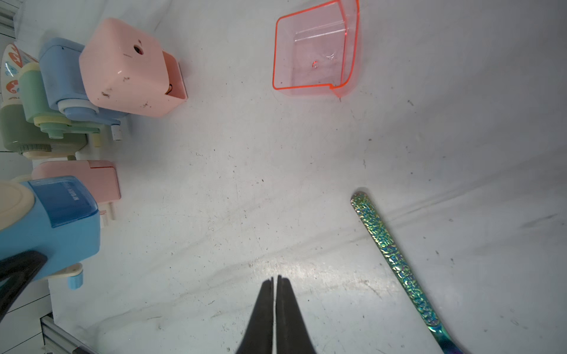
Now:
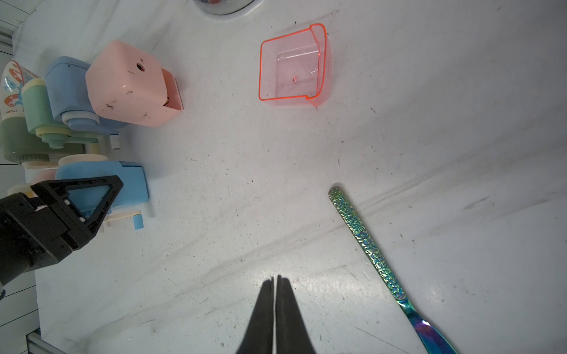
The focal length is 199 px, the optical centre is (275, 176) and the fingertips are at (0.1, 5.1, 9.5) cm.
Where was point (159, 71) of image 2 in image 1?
[160, 54]
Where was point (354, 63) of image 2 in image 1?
[389, 44]
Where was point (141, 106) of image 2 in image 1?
[140, 94]
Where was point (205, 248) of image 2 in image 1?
[210, 249]
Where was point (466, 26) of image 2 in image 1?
out of view
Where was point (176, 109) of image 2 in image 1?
[179, 97]
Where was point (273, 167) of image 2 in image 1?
[286, 165]
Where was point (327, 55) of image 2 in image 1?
[358, 35]
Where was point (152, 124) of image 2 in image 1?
[154, 114]
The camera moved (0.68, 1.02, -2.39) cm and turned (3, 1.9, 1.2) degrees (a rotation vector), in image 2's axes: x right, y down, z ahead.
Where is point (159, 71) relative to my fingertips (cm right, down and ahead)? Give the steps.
In image 1: (160, 54)
Lens distortion: small
Without the rotation = (160, 54) rotated by (-3, -1.9, -1.2) degrees = (152, 68)
Shift in x = 152 - 159 = -7 px, too small to triangulate
Depth ≈ 22.7 cm
Right of the camera ≈ -13.2 cm
Down from the camera ≈ -11.3 cm
From the fingertips = (right, down, depth) - fingertips = (-13.2, -11.3, 22.7) - (0.1, 5.1, 9.5) = (-13.3, -16.4, 13.2) cm
If I closed now, would that point be between the fingertips? no
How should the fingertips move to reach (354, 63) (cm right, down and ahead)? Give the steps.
In image 1: (389, 44)
Lens distortion: small
Without the rotation = (389, 44) rotated by (-3, -1.9, -1.2) degrees = (374, 58)
Shift in x = 374 - 354 = 20 px
Pixels from centre = 374 - 275 = 99 px
Depth = (focal length * move right - pixels from centre * move ahead) / shift = (199 * 0.68 - 99 * (-2.39)) / 20 = (135.32 - (-236.61)) / 20 = 371.93 / 20 = 18.6 cm
Right of the camera ≈ 7.4 cm
Down from the camera ≈ -9.9 cm
From the fingertips = (right, down, depth) - fingertips = (7.4, -9.9, 18.6) - (0.1, 5.1, 9.5) = (7.3, -15.0, 9.1) cm
If I closed now, would that point be between the fingertips? no
